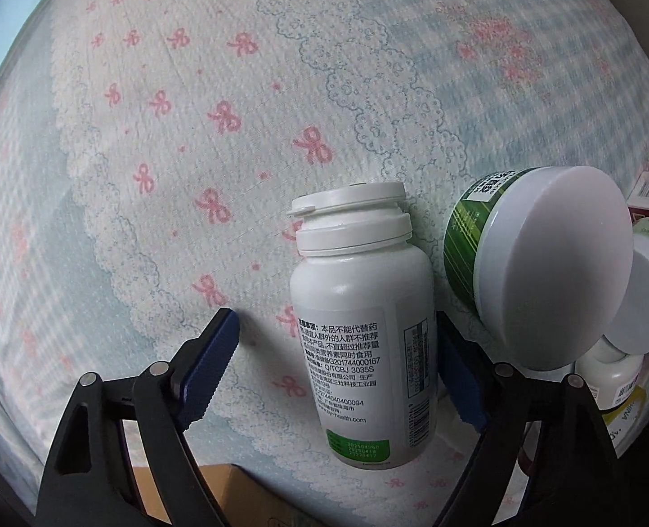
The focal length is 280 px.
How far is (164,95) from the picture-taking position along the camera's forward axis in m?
0.09

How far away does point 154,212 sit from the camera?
98mm

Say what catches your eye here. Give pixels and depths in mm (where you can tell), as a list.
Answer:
- white pill bottle [362, 324]: 73 mm
- white lid [535, 261]: 55 mm
- cardboard box [261, 513]

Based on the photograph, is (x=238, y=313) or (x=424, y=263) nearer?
(x=424, y=263)

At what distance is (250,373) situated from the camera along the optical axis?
112 mm

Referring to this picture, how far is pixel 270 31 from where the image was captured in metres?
0.08

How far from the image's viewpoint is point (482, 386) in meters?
0.07

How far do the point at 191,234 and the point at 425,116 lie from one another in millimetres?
98

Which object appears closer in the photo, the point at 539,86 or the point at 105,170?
the point at 539,86

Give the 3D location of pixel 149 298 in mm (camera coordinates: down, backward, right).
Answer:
(17, -107, -79)

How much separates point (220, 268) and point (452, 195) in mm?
91

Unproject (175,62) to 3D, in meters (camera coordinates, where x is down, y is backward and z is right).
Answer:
(-0.084, -0.083, -0.066)

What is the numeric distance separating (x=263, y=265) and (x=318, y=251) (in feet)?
0.10

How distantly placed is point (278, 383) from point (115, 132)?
13.7 centimetres

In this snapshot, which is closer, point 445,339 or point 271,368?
point 445,339

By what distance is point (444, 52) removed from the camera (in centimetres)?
7.6

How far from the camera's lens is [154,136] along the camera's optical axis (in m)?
0.09

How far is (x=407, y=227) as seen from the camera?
7.8 cm
